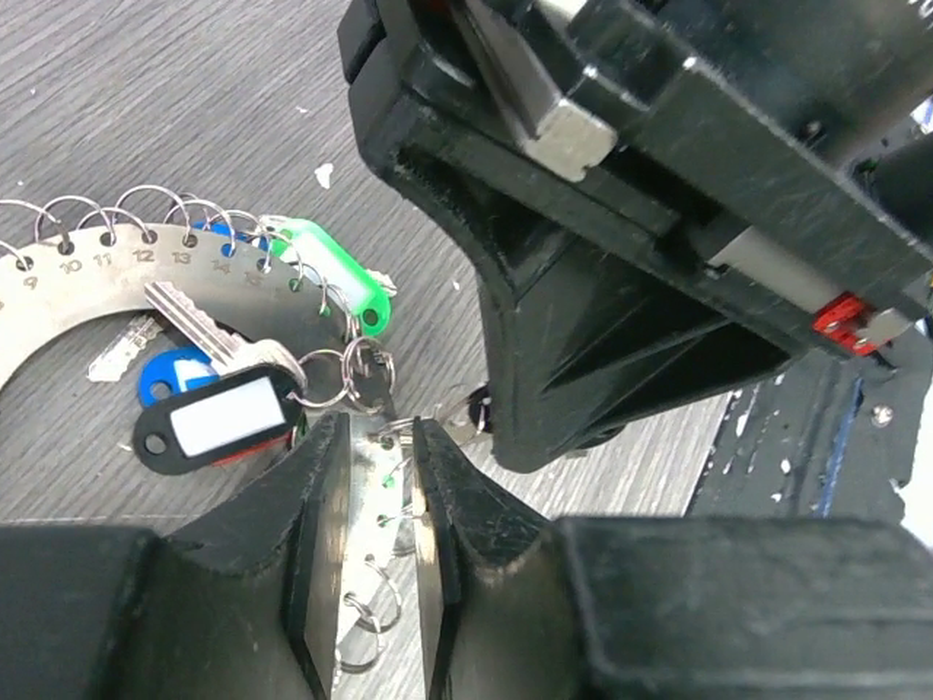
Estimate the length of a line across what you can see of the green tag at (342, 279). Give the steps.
Real span ≈ 5.2 cm
Opposite edges: (272, 218), (389, 320)
Span in the image = √((389 − 272)² + (320 − 218)²) = 155 px
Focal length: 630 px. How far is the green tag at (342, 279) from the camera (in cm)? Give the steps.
Distance from the camera = focal length × real span / span in the image = 630 × 5.2 / 155 = 21.1 cm
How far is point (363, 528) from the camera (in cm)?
18.8
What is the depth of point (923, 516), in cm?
29.9
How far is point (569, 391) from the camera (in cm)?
14.7
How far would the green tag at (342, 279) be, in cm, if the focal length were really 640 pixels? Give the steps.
Distance from the camera = focal length × real span / span in the image = 640 × 5.2 / 155 = 21.5 cm
